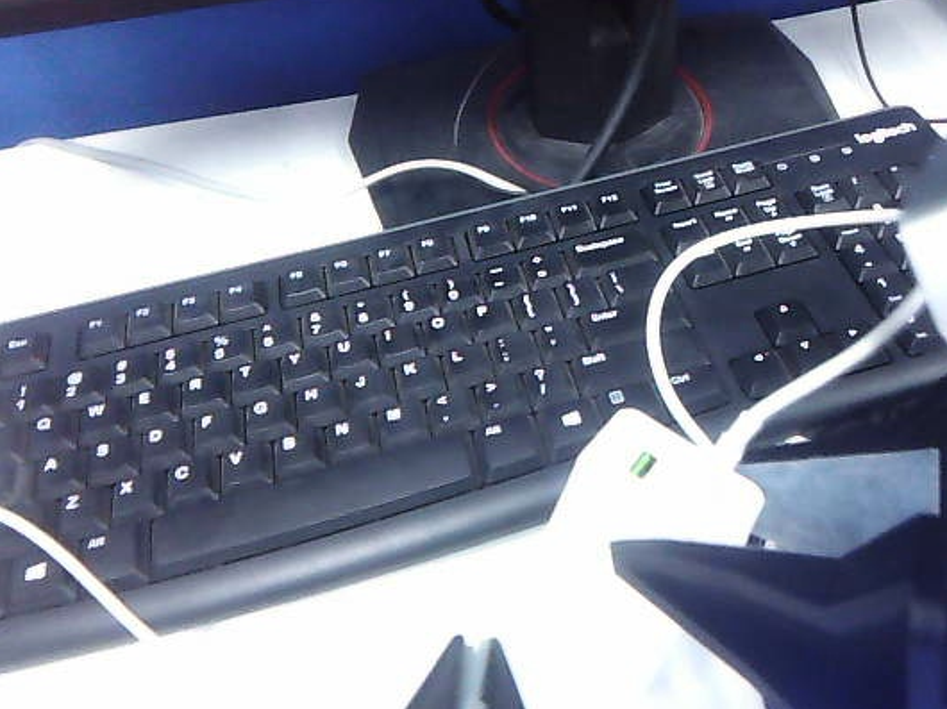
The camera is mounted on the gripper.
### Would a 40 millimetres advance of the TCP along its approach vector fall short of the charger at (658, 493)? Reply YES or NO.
YES.

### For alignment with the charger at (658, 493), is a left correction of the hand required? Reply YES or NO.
NO.

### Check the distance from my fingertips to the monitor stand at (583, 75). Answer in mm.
348 millimetres.

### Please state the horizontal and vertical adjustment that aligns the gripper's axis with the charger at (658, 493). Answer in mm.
34 millimetres to the right; 58 millimetres down.

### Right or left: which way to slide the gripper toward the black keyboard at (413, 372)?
Left.

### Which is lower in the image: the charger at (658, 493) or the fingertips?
The fingertips.

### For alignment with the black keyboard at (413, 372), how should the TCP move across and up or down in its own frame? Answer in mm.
47 millimetres to the left; 89 millimetres down.

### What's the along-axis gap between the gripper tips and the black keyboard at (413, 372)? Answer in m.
0.197 metres.

